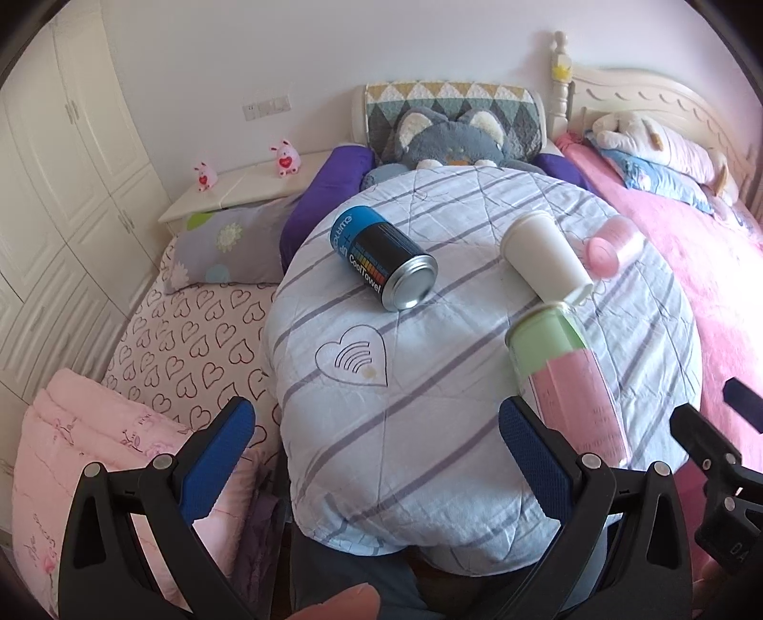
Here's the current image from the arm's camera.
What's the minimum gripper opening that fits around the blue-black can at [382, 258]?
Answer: 58 millimetres.
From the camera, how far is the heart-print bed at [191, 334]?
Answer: 892 millimetres.
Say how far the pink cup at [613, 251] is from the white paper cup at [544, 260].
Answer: 105 millimetres.
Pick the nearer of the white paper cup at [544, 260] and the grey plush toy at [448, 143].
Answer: The white paper cup.
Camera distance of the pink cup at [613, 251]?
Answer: 240 millimetres.
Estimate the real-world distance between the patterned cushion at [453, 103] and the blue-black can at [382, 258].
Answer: 962 millimetres.
